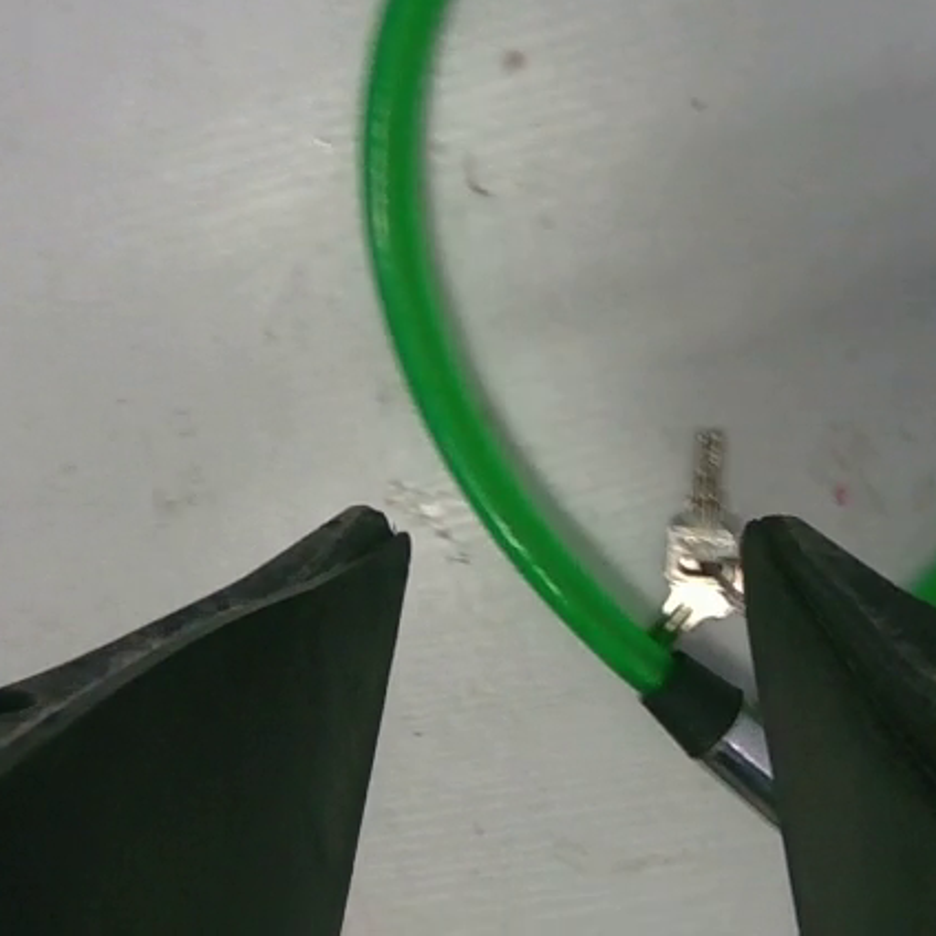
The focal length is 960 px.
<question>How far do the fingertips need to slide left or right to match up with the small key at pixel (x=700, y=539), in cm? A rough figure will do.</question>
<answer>3cm right.</answer>
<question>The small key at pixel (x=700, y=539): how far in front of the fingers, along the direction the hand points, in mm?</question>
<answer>49mm.</answer>
